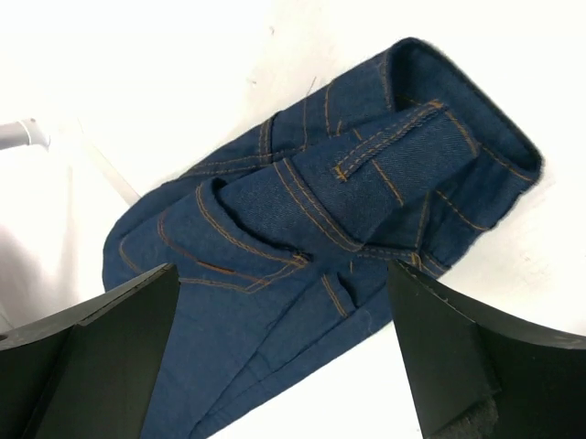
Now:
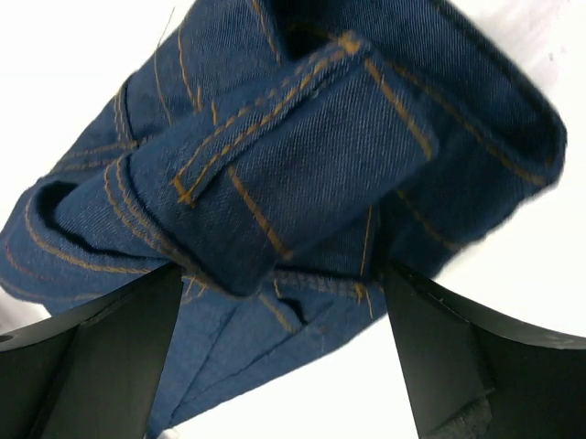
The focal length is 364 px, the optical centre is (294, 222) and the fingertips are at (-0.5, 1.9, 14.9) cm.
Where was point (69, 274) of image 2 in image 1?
[206, 244]
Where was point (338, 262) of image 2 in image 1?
[402, 238]
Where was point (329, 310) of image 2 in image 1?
[379, 293]
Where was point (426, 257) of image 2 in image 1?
[459, 239]
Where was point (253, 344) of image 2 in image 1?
[304, 334]
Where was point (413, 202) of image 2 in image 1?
[452, 201]
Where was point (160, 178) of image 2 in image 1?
[322, 168]
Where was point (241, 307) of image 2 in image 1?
[304, 294]
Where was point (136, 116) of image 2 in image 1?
[278, 137]
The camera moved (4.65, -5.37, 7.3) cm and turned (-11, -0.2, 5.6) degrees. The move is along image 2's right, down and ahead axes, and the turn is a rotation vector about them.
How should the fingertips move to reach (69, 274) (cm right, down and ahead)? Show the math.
Match in image 1: (206, 244)
Lens distortion: small
Corrected for the turn = (206, 244) rotated by (11, 0.2, -5.6) degrees = (206, 182)
Parallax in x = 206 - 69 = 137 px
Pixels from centre = 206 - 294 = -88 px
Depth = (focal length * move right - pixels from centre * move ahead) / parallax = (364 * 4.65 - (-88) * 7.3) / 137 = (1692.6 - (-642.4)) / 137 = 2335 / 137 = 17.0 cm
Right of the camera ≈ -10.7 cm
Down from the camera ≈ 2.5 cm
From the fingertips = (right, down, depth) - fingertips = (-10.7, 2.5, 17.0) - (-0.5, 1.9, 14.9) = (-10.2, 0.6, 2.1) cm
Would the fingertips close on that exact spot? no
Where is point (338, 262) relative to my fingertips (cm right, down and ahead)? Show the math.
Match in image 1: (402, 238)
Lens distortion: small
Corrected for the turn = (402, 238) rotated by (11, 0.2, -5.6) degrees = (402, 157)
Parallax in y = 157 - 262 = -105 px
Pixels from centre = 157 - 222 = -65 px
Depth = (focal length * move down - pixels from centre * move ahead) / parallax = (364 * (-5.37) - (-65) * 7.3) / (-105) = (-1954.68 - (-474.5)) / (-105) = -1480.18 / (-105) = 14.1 cm
Right of the camera = (x - centre x) * depth / focal length = (338 - 294) * 14.1 / 364 = 1.7 cm
Down from the camera = (y - centre y) * depth / focal length = (262 - 222) * 14.1 / 364 = 1.5 cm
From the fingertips = (right, down, depth) - fingertips = (1.7, 1.5, 14.1) - (-0.5, 1.9, 14.9) = (2.2, -0.4, -0.8) cm
Would the fingertips close on that exact spot? maybe
